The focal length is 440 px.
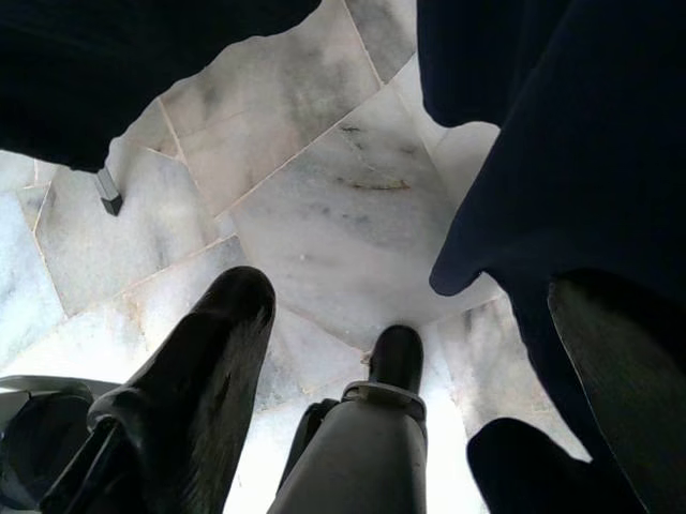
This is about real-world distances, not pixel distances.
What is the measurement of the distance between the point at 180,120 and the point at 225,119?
77 mm

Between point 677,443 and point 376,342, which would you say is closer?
point 677,443

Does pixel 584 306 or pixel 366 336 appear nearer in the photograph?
pixel 584 306

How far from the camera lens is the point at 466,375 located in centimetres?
58.9

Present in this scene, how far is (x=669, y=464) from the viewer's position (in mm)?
70

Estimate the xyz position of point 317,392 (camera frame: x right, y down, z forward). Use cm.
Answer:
(-3.6, 20.2, 62.3)

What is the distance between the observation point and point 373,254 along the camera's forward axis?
0.619m

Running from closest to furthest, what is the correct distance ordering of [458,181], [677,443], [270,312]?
[677,443] < [270,312] < [458,181]

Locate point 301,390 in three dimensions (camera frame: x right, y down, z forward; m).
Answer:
(-0.060, 0.200, 0.627)

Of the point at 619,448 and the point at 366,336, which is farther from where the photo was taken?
the point at 366,336

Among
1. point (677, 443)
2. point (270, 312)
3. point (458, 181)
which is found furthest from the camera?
point (458, 181)

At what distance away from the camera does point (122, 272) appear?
68.3 cm

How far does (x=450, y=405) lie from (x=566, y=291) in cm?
55.0

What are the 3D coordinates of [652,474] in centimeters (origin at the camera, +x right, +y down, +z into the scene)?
(5.2, 3.7, 7.2)

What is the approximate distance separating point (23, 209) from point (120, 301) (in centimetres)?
24.9

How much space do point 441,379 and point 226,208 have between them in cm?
40.4

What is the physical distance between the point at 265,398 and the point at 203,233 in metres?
0.268

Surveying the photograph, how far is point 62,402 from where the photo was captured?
0.326 meters

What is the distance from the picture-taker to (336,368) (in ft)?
2.033

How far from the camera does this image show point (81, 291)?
2.278ft

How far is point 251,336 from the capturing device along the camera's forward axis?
8.1cm

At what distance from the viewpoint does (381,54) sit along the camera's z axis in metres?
0.629

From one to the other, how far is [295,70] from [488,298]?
44.2 centimetres
